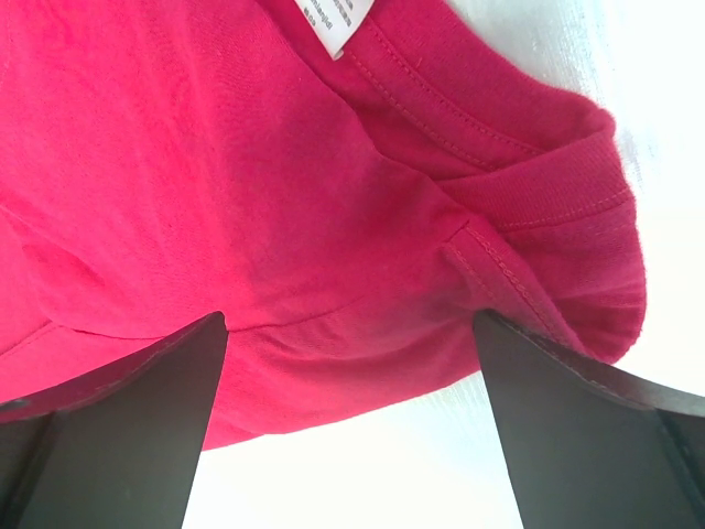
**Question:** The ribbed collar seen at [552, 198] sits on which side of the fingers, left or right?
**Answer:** right

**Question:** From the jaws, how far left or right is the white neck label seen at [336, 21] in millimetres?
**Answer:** left: 3 mm

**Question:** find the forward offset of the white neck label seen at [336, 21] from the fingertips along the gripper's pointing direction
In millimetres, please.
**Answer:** approx. 44 mm

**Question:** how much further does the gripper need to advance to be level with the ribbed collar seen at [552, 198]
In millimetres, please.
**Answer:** approx. 10 mm

